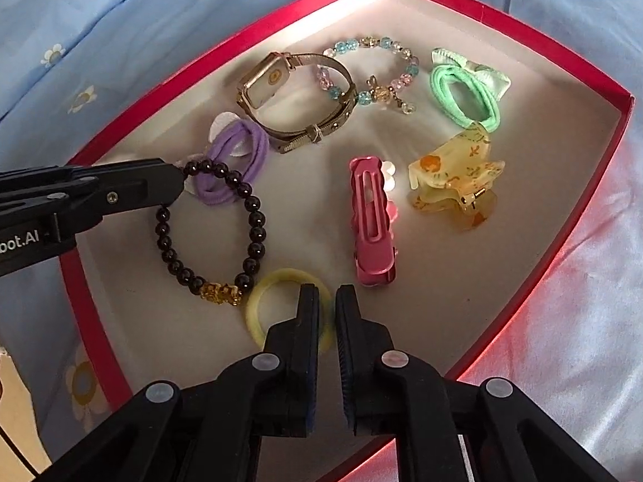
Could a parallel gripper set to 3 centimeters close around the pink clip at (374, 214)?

Yes

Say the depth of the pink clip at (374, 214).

Approximately 138 millimeters.

